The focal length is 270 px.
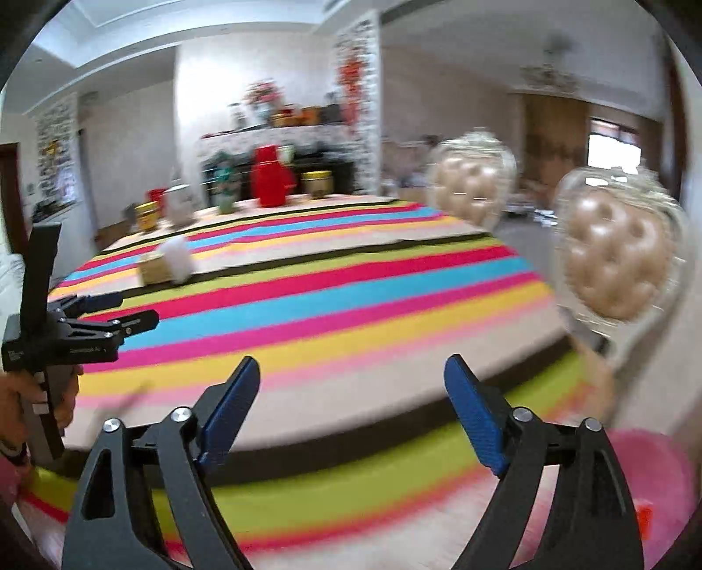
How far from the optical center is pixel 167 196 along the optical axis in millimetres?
727

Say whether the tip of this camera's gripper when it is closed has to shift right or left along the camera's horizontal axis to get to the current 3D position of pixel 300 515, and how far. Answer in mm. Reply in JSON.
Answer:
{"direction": "left", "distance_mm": 39}

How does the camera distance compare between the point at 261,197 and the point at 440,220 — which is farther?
the point at 261,197

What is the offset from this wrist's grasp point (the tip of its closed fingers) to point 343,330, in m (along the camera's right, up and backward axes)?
(-0.013, -0.013, -0.202)

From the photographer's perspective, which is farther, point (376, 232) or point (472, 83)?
point (472, 83)

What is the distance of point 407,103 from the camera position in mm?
3049

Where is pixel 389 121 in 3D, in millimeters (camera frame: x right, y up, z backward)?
(480, 2241, -3062)

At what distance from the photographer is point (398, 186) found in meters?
2.71

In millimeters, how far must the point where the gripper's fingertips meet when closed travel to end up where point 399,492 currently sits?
123

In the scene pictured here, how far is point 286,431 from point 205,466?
0.554 ft

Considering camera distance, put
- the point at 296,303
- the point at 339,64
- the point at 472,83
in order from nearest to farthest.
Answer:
the point at 296,303, the point at 339,64, the point at 472,83

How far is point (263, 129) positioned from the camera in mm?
2256

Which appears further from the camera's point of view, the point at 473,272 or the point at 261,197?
the point at 261,197

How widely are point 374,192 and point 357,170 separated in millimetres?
370

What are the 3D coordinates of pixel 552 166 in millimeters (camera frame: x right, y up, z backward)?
(3753, 2340, -3676)

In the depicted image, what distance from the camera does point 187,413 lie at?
67 mm

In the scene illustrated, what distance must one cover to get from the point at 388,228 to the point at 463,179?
2.454 feet

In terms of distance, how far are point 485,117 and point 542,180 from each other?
163.4 centimetres

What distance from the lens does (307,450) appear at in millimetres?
192

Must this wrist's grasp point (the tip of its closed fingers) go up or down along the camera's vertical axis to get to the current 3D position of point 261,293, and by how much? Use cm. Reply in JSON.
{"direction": "up", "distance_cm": 3.2}

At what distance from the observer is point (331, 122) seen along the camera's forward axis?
2.49m

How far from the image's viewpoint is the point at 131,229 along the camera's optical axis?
9.401ft

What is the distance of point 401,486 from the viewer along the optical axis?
0.16 metres

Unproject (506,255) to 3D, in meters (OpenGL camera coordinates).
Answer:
(0.348, 0.079, -0.543)

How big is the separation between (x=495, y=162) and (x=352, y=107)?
1978 millimetres

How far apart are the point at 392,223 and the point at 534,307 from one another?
1.485 feet

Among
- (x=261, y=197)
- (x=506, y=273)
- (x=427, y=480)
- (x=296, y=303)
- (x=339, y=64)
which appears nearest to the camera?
(x=427, y=480)
